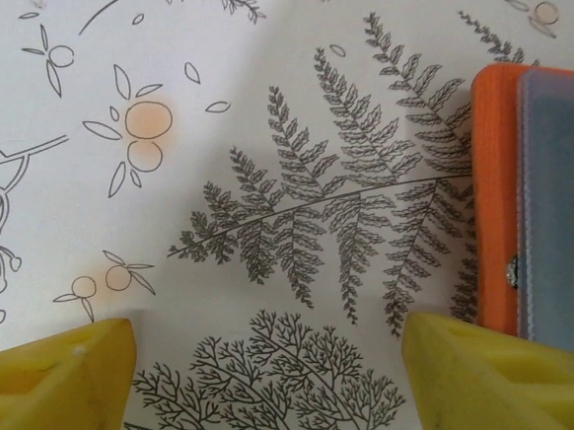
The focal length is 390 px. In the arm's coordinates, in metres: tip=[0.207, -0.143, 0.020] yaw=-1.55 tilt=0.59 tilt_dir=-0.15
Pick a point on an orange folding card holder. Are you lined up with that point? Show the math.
Orange folding card holder: pixel (493, 90)
Going straight down, the gripper lands at: (265, 326)
Gap right in the image: about 0.058 m
Gap up in the image: about 0.060 m
Image right, in the arm's axes = (cos(yaw), sin(yaw)) = (cos(-1.55), sin(-1.55)) = (0.021, -1.000)
Image up, in the arm's axes = (-sin(yaw), cos(yaw)) = (1.000, 0.021)
Move = gap right * image right + gap up * image up = 0.058 * (0.021, -1.000) + 0.060 * (1.000, 0.021) = (0.061, -0.057) m
New position = tip + move = (0.207, -0.143) + (0.061, -0.057) = (0.268, -0.200) m
Length of the move = sqrt(0.061^2 + (-0.057)^2) = 0.083 m
Lined up (within 0.02 m)? 0.083 >= 0.02, so no
